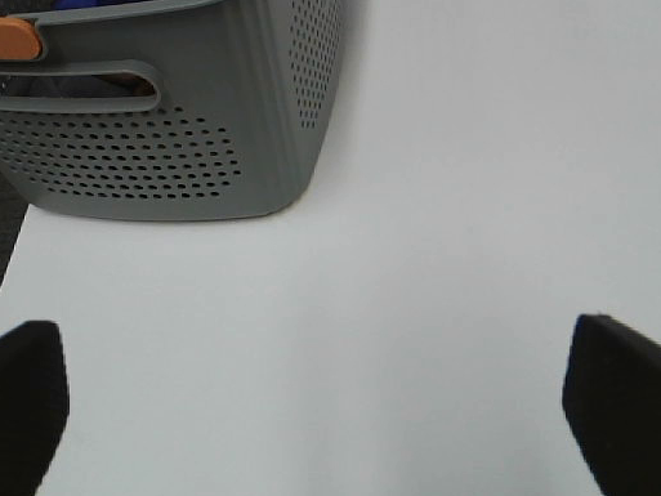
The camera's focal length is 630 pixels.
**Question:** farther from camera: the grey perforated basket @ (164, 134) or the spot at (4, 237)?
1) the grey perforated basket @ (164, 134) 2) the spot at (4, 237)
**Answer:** 2)

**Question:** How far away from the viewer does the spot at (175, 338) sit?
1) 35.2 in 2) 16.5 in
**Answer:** 2)

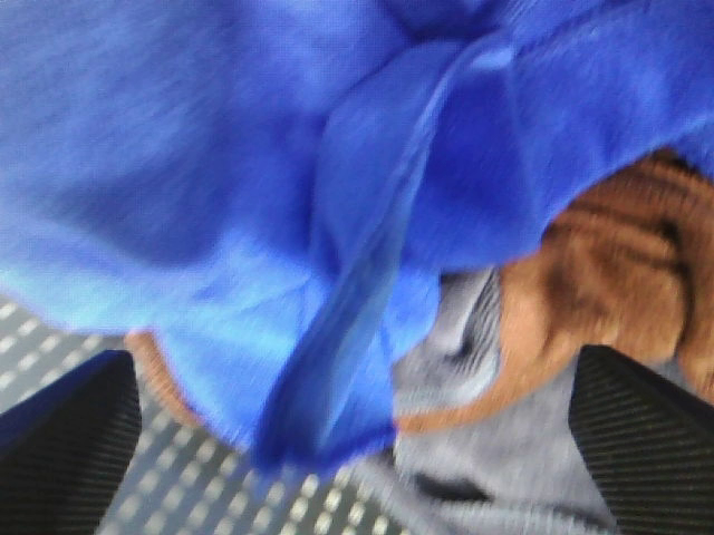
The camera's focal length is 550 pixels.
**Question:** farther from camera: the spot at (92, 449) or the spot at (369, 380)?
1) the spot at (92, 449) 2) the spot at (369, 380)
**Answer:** 2)

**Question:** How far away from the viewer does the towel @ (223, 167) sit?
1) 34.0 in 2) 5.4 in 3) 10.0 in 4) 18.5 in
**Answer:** 2)

